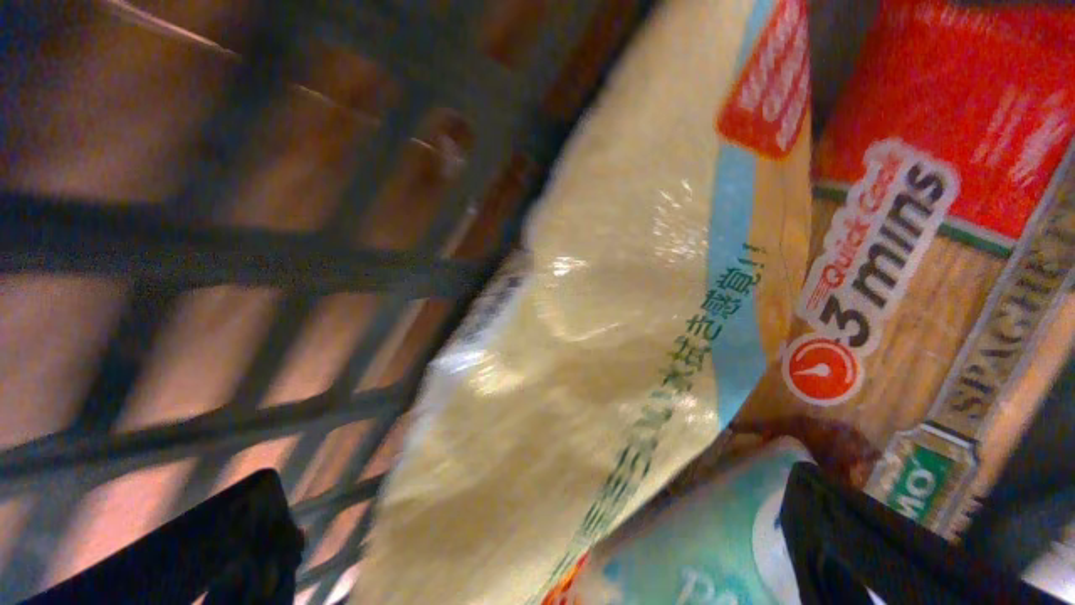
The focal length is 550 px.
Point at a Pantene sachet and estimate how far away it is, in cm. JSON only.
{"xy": [607, 358], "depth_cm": 12.2}
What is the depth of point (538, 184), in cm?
11.9
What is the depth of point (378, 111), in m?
0.077
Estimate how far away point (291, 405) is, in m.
0.103
